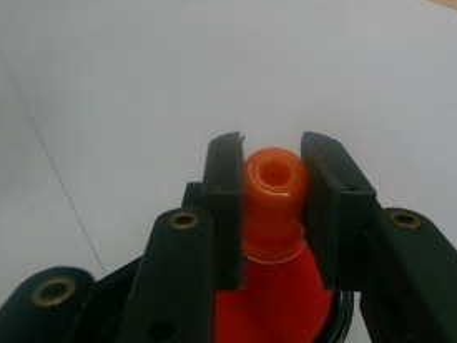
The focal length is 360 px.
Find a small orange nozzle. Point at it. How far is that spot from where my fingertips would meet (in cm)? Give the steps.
Where the fingertips would meet: at (268, 163), depth ~ 11.2 cm
Small orange nozzle: at (276, 172), depth ~ 9.5 cm
Ahead = object depth - fingertip depth = 9.5 - 11.2 = -1.7 cm
Right of the fingertips ~ 0.1 cm
Down from the fingertips ~ 0.1 cm
Total distance = sqrt(ahead**2 + right**2 + down**2) = sqrt((-1.7)**2 + 0.1**2 + 0.1**2) = 1.7 cm
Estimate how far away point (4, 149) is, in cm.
19.6
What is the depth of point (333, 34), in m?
0.26
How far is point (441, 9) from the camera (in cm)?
27.7
